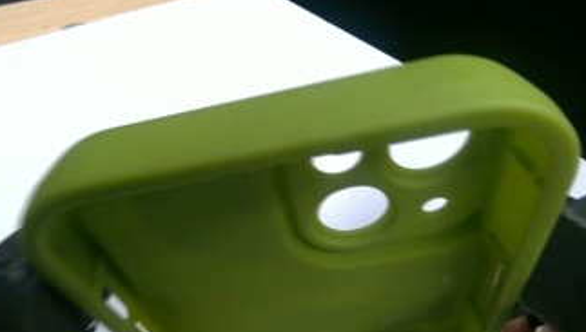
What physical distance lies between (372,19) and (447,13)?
165mm

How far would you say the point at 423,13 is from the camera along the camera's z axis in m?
0.784

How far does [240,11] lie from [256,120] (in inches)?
17.16

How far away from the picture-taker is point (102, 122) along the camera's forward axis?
0.278m

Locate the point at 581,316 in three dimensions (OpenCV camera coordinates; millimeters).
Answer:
(51, 27, 71)

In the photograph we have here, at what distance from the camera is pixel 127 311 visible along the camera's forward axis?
0.074 m

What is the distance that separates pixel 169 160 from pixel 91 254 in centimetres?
2.8

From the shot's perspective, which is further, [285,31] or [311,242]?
[285,31]

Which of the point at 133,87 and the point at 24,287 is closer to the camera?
the point at 24,287

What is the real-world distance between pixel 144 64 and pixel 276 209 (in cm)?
31.3

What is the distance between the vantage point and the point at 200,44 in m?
0.382

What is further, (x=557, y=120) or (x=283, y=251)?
(x=283, y=251)

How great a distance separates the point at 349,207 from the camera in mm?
289

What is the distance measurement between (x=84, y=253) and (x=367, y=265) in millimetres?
53

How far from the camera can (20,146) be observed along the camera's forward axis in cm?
24.4

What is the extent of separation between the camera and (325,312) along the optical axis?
0.296 ft

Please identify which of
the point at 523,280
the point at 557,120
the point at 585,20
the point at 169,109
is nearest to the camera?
the point at 557,120

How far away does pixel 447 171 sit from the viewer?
0.070 meters

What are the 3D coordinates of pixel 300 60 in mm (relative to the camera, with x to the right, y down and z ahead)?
(7, -110, 413)

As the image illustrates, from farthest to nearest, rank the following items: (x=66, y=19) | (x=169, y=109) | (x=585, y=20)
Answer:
(x=585, y=20)
(x=66, y=19)
(x=169, y=109)

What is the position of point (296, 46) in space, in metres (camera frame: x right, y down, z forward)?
(0.003, -0.131, 0.433)

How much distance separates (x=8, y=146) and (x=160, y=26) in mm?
198

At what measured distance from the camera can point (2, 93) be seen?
0.270 m
